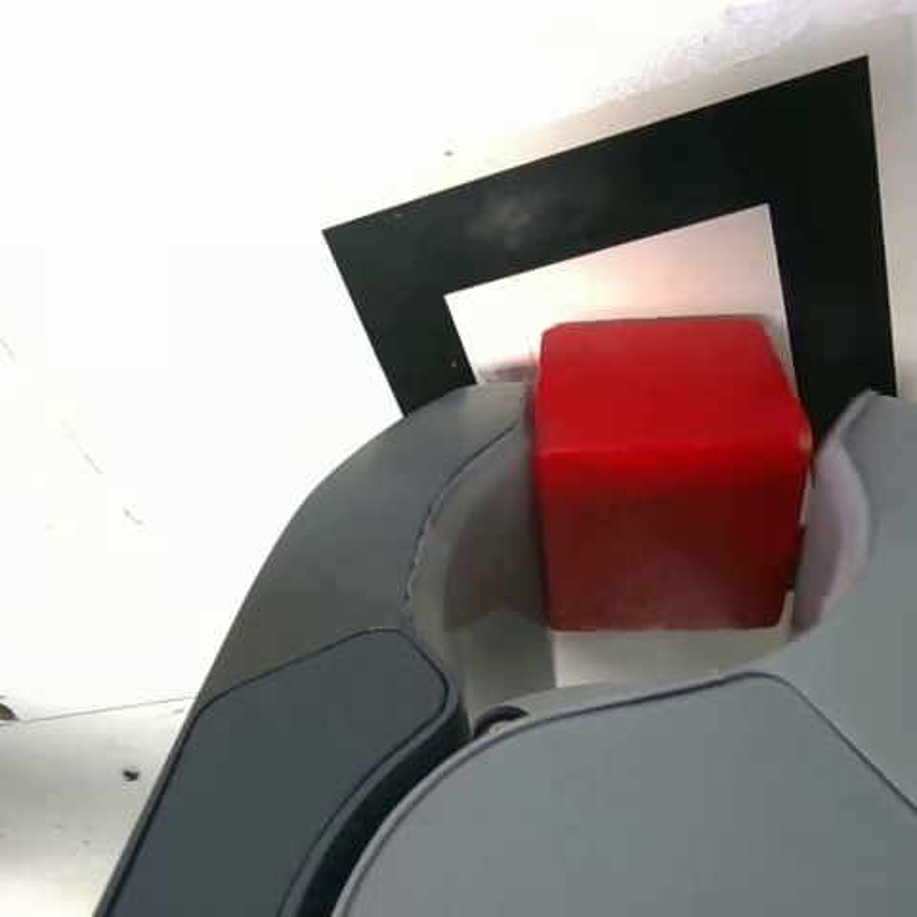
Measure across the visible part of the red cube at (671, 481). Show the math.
True size ≈ 5.6 cm
Edge pixels: (671, 318), (671, 629)
Apparent size = 629 - 318 = 311 px
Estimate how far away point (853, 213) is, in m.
0.129
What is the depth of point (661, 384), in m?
0.120
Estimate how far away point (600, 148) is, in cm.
12.8
